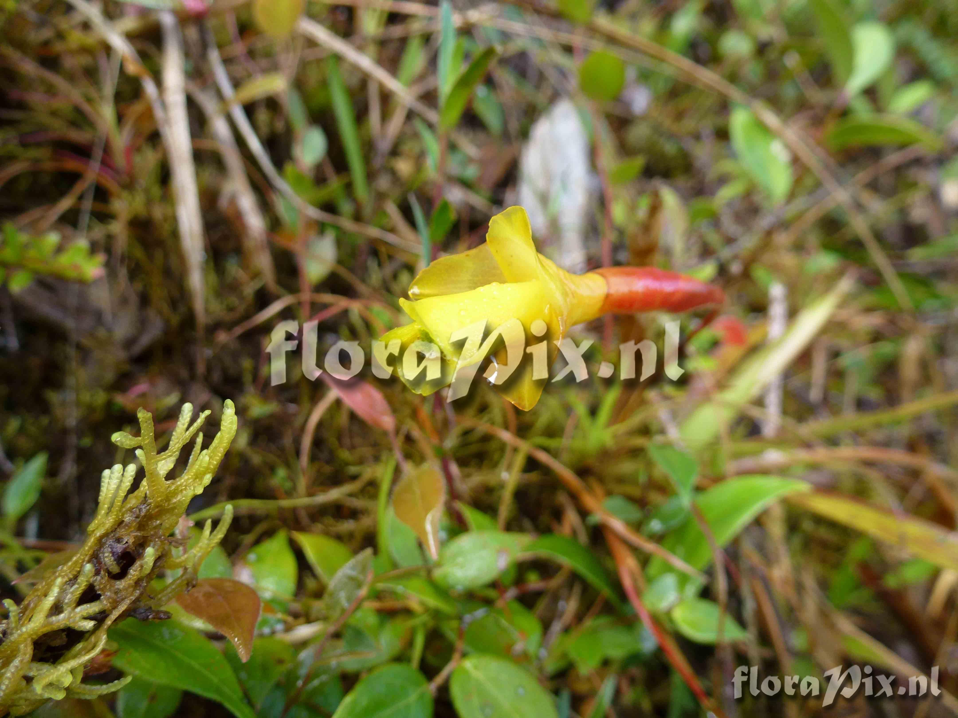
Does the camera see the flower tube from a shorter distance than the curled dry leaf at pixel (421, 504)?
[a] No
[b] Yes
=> [b] Yes
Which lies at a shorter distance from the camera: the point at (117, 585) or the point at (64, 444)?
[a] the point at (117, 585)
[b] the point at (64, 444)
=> [a] the point at (117, 585)
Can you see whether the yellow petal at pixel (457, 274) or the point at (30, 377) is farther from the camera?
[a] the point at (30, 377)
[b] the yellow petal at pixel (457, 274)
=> [a] the point at (30, 377)
